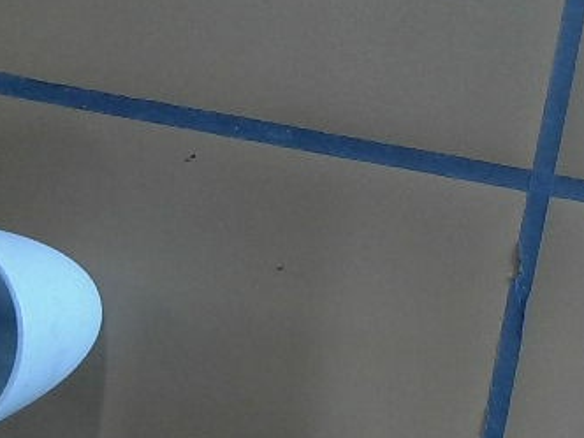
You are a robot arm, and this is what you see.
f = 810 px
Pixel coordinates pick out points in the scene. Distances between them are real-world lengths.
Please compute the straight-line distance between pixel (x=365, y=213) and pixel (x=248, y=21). approx. 10.3 centimeters
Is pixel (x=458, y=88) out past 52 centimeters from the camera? no
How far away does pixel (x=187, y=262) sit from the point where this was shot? approx. 38.1 centimeters
